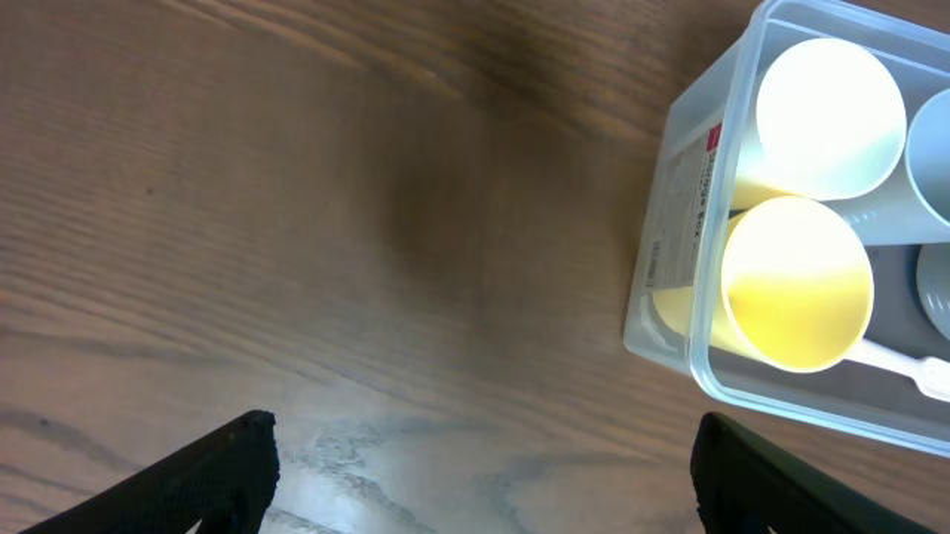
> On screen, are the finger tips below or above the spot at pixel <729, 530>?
Above.
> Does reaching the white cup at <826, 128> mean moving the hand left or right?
Right.
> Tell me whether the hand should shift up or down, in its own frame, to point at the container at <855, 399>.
Down.
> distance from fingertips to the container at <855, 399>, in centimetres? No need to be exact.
33 centimetres.
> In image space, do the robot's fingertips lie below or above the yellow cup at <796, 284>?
Below.
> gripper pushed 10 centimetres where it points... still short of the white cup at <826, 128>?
Yep.
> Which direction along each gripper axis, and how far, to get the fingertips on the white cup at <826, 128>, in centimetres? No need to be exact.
16 centimetres to the right; 3 centimetres up; 16 centimetres forward.
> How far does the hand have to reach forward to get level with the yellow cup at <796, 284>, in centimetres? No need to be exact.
14 centimetres.
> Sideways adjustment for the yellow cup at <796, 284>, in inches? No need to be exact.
6 inches to the right.
